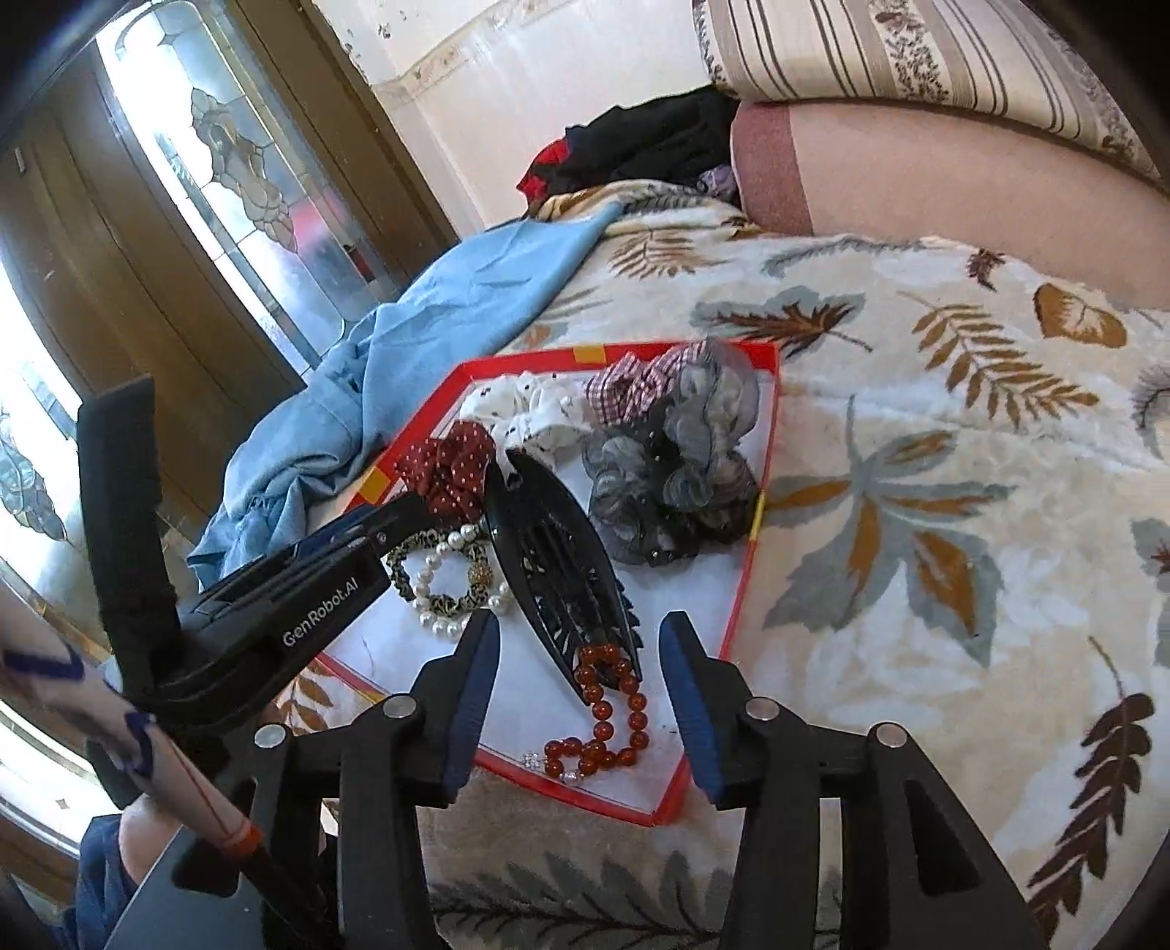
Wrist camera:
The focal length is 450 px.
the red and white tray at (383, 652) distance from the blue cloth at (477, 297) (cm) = 49
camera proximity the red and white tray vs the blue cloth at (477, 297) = red and white tray
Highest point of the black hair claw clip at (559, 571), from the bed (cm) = 7
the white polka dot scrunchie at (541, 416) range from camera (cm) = 25
